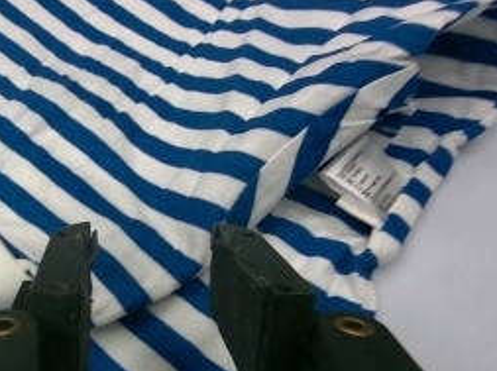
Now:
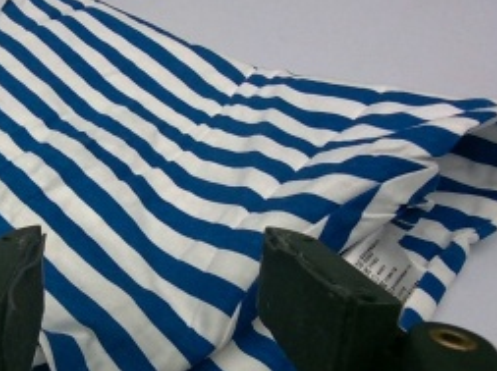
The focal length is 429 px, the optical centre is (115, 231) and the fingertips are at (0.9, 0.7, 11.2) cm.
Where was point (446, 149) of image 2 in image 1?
[425, 45]
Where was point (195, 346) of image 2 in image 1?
[183, 267]
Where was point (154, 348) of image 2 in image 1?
[143, 271]
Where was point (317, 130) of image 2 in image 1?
[299, 47]
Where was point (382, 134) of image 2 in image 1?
[361, 40]
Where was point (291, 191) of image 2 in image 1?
[271, 108]
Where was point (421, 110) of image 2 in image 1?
[403, 11]
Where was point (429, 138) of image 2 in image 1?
[406, 36]
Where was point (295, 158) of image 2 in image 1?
[276, 76]
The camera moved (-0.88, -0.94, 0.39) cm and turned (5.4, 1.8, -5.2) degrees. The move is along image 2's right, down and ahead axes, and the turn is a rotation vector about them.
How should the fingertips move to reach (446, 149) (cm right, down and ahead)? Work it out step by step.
Match in image 1: (425, 45)
Lens distortion: small
With the camera's turn undone = (425, 45) rotated by (-5.4, -1.8, 5.2) degrees = (408, 121)
Parallax in x = 408 - 446 = -38 px
Pixels from centre = 408 - 115 = 293 px
Depth = (focal length * move right - pixels from centre * move ahead) / parallax = (429 * (-0.88) - 293 * 0.39) / (-38) = (-377.52 - 114.27) / (-38) = -491.79 / (-38) = 12.9 cm
Right of the camera ≈ 10.1 cm
Down from the camera ≈ -2.5 cm
Offset = (right, down, depth) - fingertips = (10.1, -2.5, 12.9) - (0.9, 0.7, 11.2) = (9.2, -3.2, 1.7) cm
Between the fingers? no
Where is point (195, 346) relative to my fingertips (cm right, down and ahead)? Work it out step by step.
Match in image 1: (183, 267)
Lens distortion: small
With the camera's turn undone = (183, 267) rotated by (-5.4, -1.8, 5.2) degrees = (165, 313)
Parallax in y = 313 - 346 = -33 px
Pixels from centre = 313 - 231 = 82 px
Depth = (focal length * move down - pixels from centre * move ahead) / parallax = (429 * (-0.94) - 82 * 0.39) / (-33) = (-403.26 - 31.98) / (-33) = -435.24 / (-33) = 13.2 cm
Right of the camera = (x - centre x) * depth / focal length = (195 - 115) * 13.2 / 429 = 2.5 cm
Down from the camera = (y - centre y) * depth / focal length = (346 - 231) * 13.2 / 429 = 3.5 cm
Offset = (right, down, depth) - fingertips = (2.5, 3.5, 13.2) - (0.9, 0.7, 11.2) = (1.6, 2.8, 2.0) cm
Between the fingers? no
